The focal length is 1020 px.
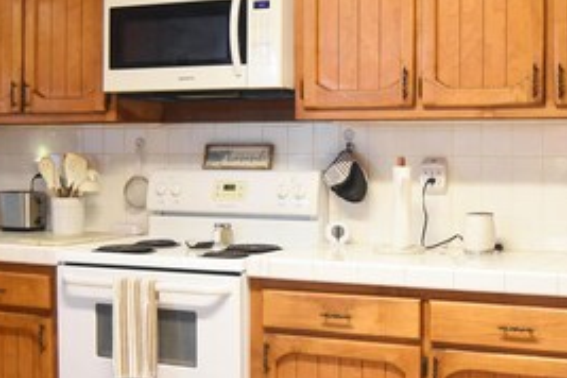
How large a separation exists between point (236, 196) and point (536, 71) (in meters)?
1.25

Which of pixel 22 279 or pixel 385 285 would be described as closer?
pixel 385 285

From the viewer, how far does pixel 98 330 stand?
11.7ft

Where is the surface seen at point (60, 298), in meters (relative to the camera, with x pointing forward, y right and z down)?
(3.65, -0.79, 0.39)

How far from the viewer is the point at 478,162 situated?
3.57 m

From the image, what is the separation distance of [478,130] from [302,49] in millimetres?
680

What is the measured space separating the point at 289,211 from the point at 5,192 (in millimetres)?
1338

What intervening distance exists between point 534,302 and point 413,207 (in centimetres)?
80

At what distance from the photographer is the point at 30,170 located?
4496 millimetres

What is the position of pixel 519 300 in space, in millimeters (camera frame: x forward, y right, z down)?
(2951, 688, 325)

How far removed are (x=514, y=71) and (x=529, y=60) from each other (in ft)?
0.19

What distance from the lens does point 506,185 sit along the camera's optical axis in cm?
353

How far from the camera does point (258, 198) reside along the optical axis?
3.79m

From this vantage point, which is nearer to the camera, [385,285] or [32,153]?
[385,285]

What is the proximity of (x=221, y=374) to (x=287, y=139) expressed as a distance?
0.99 m

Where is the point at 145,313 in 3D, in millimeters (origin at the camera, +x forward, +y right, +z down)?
(3367, -454, 410)

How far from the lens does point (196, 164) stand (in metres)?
4.10

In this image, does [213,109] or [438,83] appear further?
[213,109]

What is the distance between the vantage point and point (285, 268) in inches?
129

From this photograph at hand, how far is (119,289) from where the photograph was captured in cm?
341

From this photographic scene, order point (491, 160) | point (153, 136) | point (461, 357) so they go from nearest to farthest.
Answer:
point (461, 357), point (491, 160), point (153, 136)

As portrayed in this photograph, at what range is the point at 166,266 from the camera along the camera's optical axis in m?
3.41

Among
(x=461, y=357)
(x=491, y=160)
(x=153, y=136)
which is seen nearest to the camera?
(x=461, y=357)
